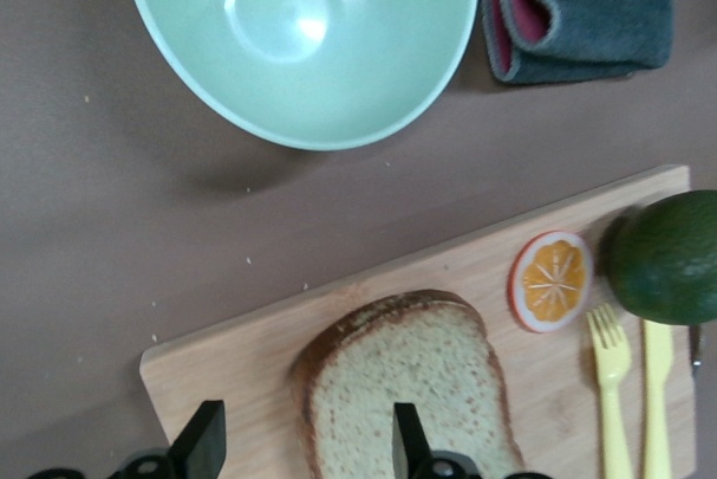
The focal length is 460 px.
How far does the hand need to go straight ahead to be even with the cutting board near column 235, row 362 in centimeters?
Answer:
Measured along the approach axis, the fingertips are short of the cutting board near column 235, row 362 by 4.8 cm.
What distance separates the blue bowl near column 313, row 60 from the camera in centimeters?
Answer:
The camera's distance to the blue bowl near column 313, row 60 comes out to 19.8 cm.
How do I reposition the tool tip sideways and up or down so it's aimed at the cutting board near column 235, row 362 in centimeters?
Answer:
To aim the arm at the cutting board near column 235, row 362, jog it 3.8 cm to the left and 0.7 cm up.
